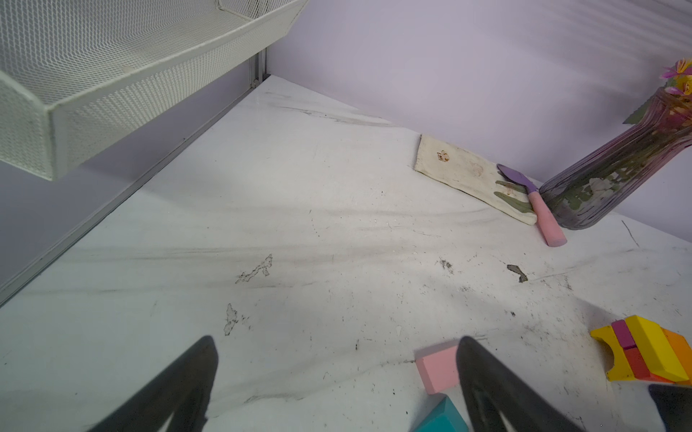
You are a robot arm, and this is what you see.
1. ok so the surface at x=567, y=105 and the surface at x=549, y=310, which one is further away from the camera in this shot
The surface at x=567, y=105.
